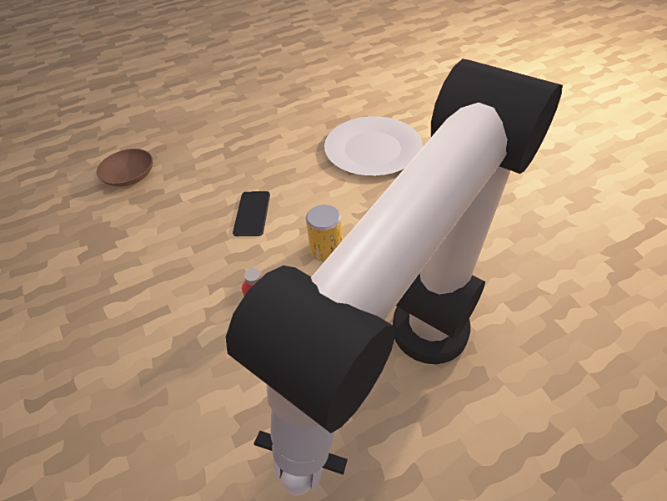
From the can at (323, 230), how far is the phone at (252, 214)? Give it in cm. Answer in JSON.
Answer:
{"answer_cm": 25.8}
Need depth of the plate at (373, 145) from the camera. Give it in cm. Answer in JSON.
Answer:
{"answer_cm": 123.2}
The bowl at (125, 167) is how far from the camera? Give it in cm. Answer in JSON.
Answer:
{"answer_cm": 122.9}
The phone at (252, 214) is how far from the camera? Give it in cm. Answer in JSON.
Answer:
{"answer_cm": 107.4}
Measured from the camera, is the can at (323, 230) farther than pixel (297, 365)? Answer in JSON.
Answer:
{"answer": true}
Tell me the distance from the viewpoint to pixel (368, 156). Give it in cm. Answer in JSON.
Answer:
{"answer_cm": 120.1}
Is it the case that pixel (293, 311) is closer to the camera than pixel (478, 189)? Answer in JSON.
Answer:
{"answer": true}
